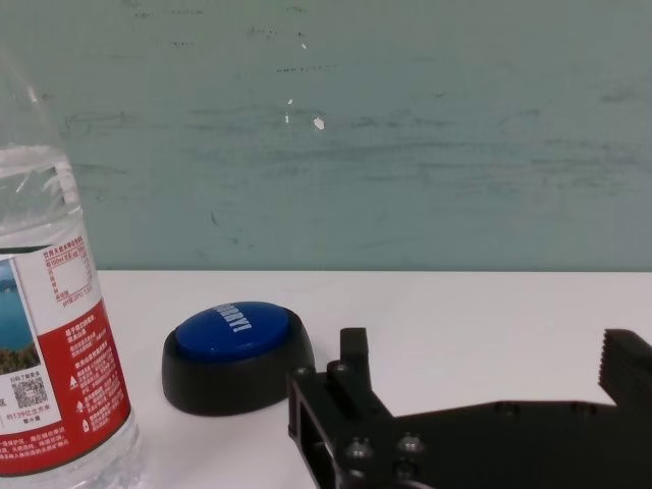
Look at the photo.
Which of the button located at [231, 350] and the spot at [89, 68] is at the greater distance from the camera? Answer in a sentence.
=> Checking the button located at [231, 350] against the spot at [89, 68], the farther from the camera turns out to be the spot at [89, 68].
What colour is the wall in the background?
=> The wall is a muted grey-green.
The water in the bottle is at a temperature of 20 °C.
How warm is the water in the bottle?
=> 20 °C
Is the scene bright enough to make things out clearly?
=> Yes, it's well lit.
I want to know how far the spot at [89, 68] is from the button located at [231, 350]. Answer in a sentence.
=> In the real scene, the spot at [89, 68] and the button located at [231, 350] are separated by 32.4 cm, point to point.
Distance of the spot at [413, 198] from the lens? Answer in a sentence.
=> The distance between the lens and the spot at [413, 198] is 48.6 cm.
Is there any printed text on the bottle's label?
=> Yes, there is.
What's the distance to the spot at [163, 130] from the camera position? Answer in a sentence.
=> The picture puts the spot at [163, 130] at a depth of 52.5 cm.
